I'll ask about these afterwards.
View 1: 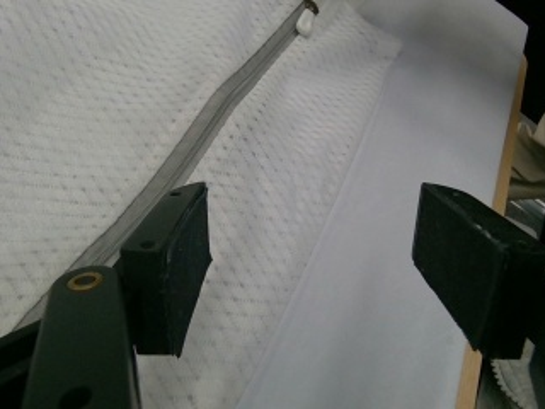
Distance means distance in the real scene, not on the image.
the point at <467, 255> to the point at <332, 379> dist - 9.9 centimeters
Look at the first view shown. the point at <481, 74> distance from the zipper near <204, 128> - 23.4 centimeters
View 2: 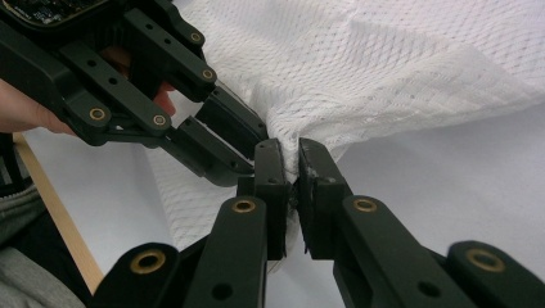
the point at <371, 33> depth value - 17.7 centimeters
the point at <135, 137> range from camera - 12.5 centimeters
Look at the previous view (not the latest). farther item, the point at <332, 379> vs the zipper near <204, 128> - The zipper near <204, 128>
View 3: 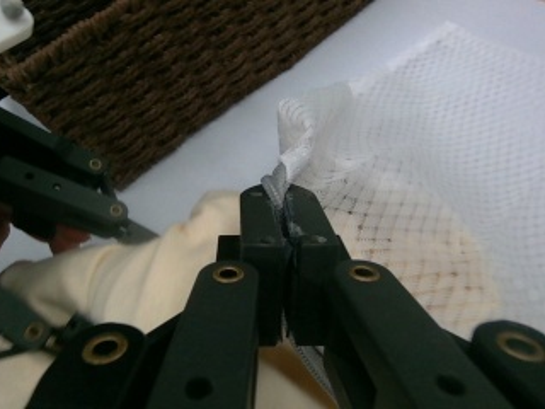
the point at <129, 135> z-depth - 27.7 centimeters
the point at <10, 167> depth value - 13.1 centimeters
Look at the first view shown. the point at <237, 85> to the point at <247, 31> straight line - 4.6 centimeters
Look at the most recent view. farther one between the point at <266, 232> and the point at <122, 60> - The point at <122, 60>
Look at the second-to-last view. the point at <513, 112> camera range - 15.8 centimeters
